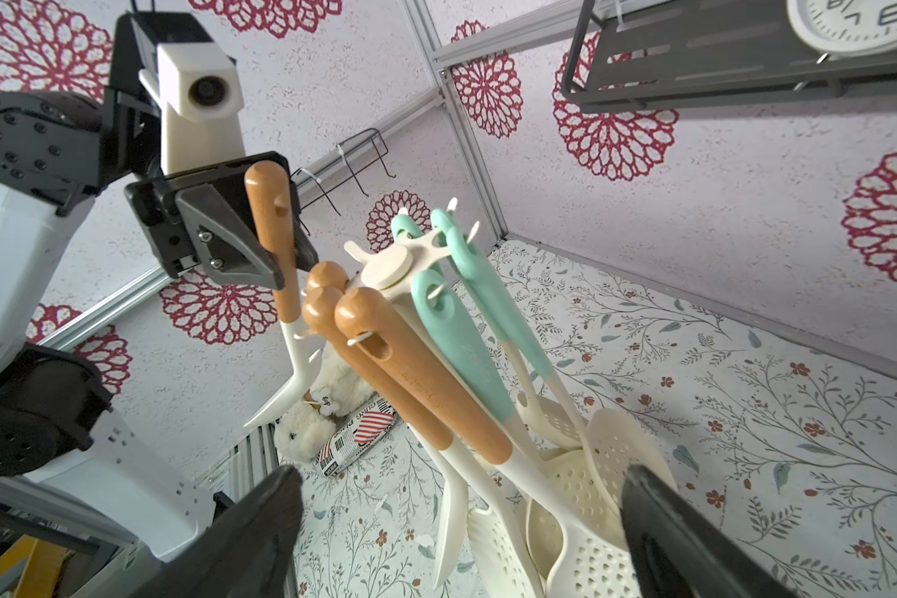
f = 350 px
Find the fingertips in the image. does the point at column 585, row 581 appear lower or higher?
lower
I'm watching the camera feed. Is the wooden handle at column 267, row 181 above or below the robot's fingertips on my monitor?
above
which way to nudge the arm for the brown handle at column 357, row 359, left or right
left
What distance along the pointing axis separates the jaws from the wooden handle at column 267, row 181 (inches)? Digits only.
4.9
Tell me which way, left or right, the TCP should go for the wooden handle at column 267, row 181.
left
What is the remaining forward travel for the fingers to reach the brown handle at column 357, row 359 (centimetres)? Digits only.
5.8
